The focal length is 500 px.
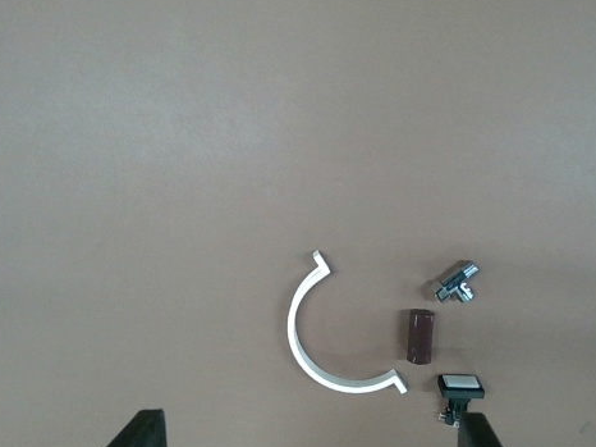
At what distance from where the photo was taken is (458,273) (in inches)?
22.18

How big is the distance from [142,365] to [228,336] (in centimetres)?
11.2

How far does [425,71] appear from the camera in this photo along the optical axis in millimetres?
565

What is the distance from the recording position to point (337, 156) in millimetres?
579

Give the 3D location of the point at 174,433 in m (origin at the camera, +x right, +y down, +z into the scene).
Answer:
(-0.154, 0.263, 0.619)

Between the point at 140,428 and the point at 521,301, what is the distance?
0.543 m

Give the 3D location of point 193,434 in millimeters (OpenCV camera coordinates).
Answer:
(-130, 264, 618)

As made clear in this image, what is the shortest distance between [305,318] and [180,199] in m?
0.203

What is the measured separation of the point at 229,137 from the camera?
0.585 metres

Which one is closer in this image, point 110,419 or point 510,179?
point 510,179

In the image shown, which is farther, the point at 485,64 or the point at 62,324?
the point at 62,324

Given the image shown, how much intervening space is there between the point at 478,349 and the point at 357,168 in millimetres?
267

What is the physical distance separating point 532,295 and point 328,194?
27.9 cm

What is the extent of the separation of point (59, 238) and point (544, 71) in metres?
0.598

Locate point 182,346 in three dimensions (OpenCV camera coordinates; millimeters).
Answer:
(-140, 150, 609)

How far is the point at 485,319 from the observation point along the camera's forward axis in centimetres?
58.4

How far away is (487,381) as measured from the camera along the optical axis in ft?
1.936

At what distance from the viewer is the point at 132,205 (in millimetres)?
599

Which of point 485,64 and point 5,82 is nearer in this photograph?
point 485,64

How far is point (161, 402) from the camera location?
0.617 metres

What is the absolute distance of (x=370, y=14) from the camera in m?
0.564
